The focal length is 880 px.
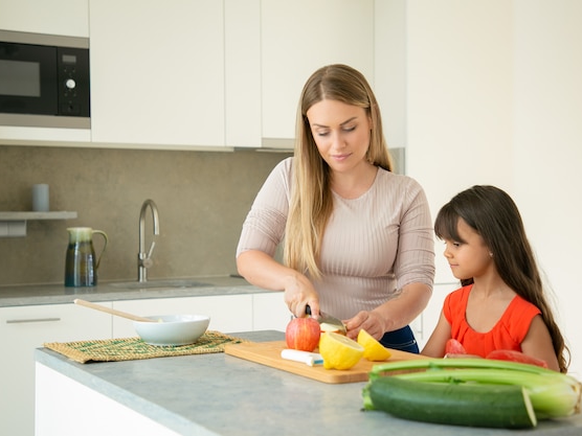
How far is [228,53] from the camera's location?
150 inches

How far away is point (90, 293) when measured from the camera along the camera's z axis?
11.1ft

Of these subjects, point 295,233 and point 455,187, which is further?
point 455,187

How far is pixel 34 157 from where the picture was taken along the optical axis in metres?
3.84

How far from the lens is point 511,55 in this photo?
164 inches

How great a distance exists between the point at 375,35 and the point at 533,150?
0.95 m

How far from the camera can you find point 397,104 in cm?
402

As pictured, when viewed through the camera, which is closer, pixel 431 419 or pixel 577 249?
pixel 431 419

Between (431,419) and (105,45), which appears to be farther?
(105,45)

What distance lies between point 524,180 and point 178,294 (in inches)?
72.7

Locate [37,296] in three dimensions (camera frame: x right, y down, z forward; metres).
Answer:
(-0.94, 0.29, 3.26)

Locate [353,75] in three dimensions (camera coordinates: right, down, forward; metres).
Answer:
(0.16, -0.37, 2.26)

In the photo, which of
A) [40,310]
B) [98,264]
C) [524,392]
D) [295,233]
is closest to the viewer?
[524,392]

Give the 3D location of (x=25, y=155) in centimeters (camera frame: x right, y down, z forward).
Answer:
(-116, -27, 382)

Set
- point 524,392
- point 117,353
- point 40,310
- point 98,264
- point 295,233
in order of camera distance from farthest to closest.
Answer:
point 98,264
point 40,310
point 295,233
point 117,353
point 524,392

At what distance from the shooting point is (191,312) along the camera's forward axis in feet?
11.7

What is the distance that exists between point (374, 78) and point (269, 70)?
55 centimetres

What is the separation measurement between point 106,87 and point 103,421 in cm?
214

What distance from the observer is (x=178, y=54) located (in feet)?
12.2

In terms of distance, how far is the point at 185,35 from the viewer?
147 inches

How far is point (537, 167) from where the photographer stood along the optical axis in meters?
4.29

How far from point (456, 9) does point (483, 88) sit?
1.25 ft

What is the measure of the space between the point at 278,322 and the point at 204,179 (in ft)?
2.94
